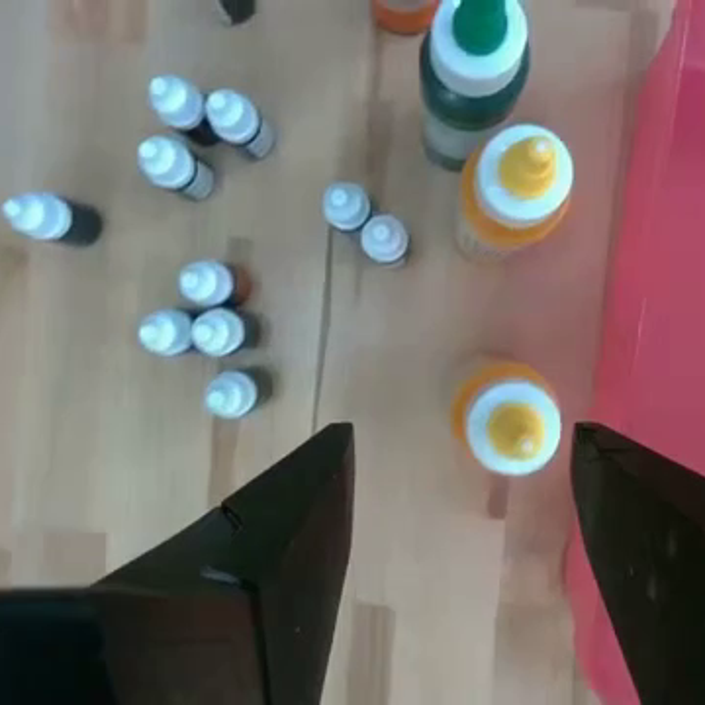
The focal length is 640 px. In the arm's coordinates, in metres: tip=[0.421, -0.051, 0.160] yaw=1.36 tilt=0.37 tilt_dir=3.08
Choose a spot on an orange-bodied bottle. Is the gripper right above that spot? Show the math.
Orange-bodied bottle: pixel (506, 416)
Going straight down, the gripper lands at: (468, 420)
Gap right in the image: about 0.011 m
Gap up in the image: about 0.002 m
Image right, in the arm's axes = (cos(yaw), sin(yaw)) = (cos(1.36), sin(1.36)) = (0.209, 0.978)
Image up, in the arm's axes = (-sin(yaw), cos(yaw)) = (-0.978, 0.209)
Move = gap right * image right + gap up * image up = 0.011 * (0.209, 0.978) + 0.002 * (-0.978, 0.209) = (0.000, 0.011) m
Goal = tip + move = (0.421, -0.051) + (0.000, 0.011) = (0.421, -0.040) m
Distance to move = sqrt(0.000^2 + 0.011^2) = 0.011 m
Lined up (within 0.02 m)? 0.011 < 0.02, so yes
